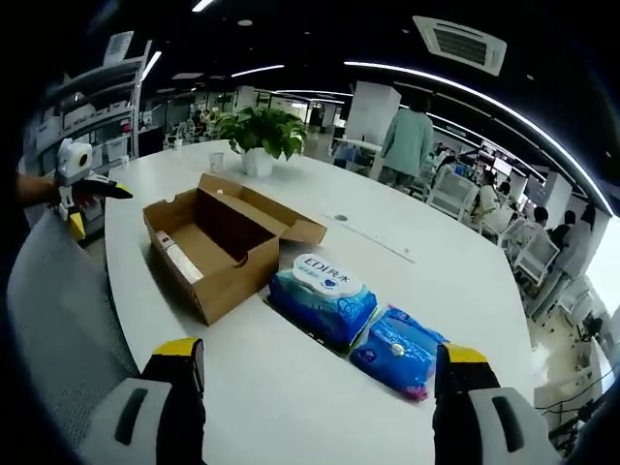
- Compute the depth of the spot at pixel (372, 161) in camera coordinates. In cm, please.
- 410.7 cm, roughly.
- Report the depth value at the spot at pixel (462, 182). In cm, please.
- 190.7 cm, roughly.
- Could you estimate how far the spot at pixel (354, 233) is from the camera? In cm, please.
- I'd say 54.2 cm.
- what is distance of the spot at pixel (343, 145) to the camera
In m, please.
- It's about 4.105 m away.
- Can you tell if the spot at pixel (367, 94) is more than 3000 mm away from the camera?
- yes
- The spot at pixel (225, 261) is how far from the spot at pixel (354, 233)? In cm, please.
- My estimate is 33.1 cm.
